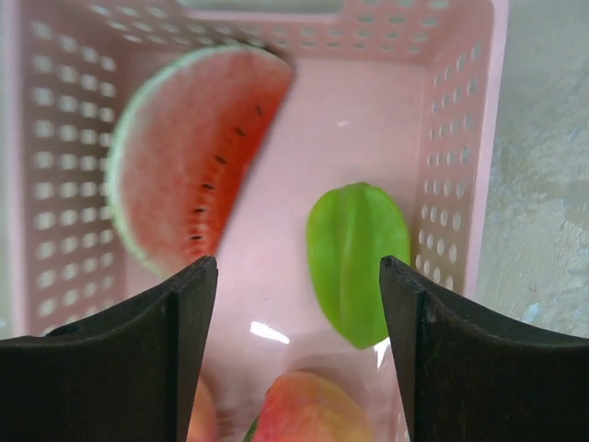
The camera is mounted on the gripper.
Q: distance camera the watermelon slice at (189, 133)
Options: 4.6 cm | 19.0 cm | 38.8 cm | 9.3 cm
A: 19.0 cm
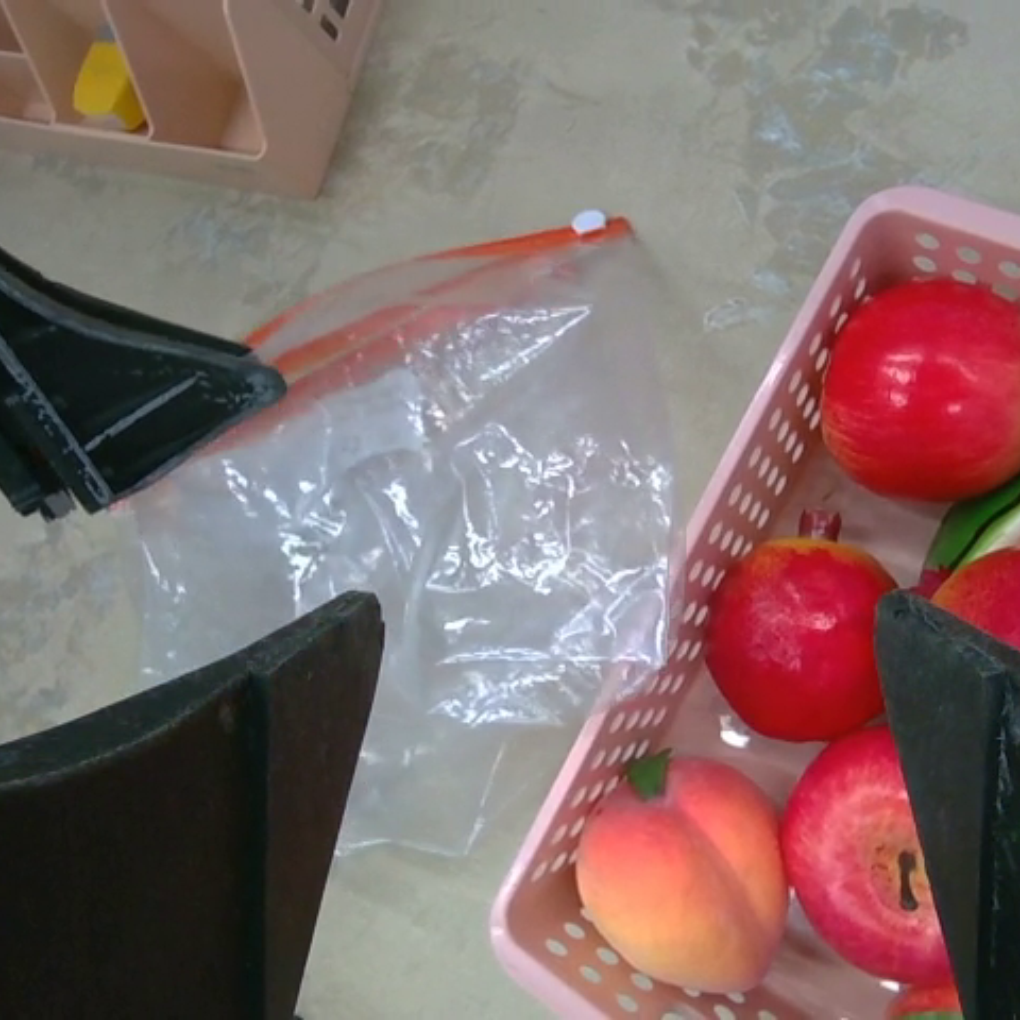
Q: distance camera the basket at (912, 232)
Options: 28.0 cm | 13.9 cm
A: 28.0 cm
